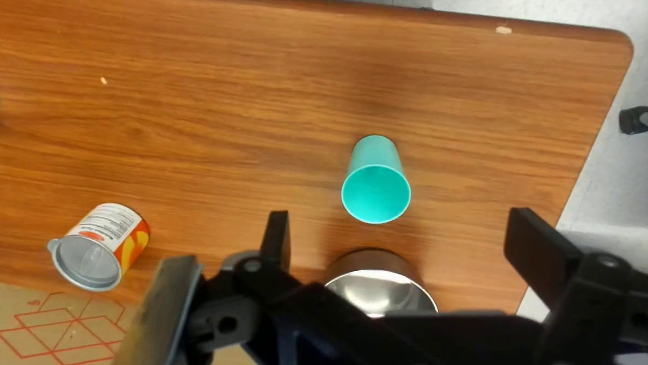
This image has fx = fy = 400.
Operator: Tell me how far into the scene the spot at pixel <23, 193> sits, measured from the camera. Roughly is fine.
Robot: 0.41 m
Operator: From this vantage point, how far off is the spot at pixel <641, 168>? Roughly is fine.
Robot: 1.08 m
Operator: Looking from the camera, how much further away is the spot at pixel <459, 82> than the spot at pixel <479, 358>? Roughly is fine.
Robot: 0.22 m
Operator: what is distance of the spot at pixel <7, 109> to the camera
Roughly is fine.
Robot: 0.37 m
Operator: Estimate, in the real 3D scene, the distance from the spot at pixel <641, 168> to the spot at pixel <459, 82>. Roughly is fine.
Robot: 1.09 m
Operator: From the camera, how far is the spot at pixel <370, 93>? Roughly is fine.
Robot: 0.32 m
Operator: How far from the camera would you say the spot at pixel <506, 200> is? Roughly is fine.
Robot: 0.35 m
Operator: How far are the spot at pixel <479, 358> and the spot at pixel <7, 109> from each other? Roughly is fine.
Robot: 0.44 m
